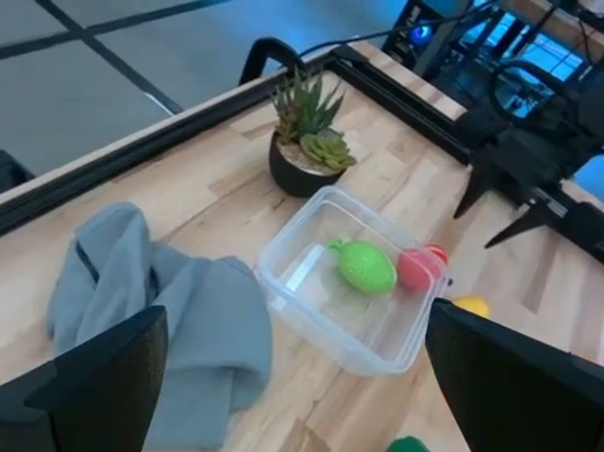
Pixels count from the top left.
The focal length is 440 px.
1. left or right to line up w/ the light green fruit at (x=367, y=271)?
right
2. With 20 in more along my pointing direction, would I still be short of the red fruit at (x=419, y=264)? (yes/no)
No.
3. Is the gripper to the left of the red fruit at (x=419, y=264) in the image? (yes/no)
Yes.
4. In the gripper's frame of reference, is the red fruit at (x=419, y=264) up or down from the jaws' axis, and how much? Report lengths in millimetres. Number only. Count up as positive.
-129
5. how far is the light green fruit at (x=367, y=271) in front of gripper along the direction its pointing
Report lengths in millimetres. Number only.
341
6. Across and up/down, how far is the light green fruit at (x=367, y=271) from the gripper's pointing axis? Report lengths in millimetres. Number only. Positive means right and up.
(112, -131)
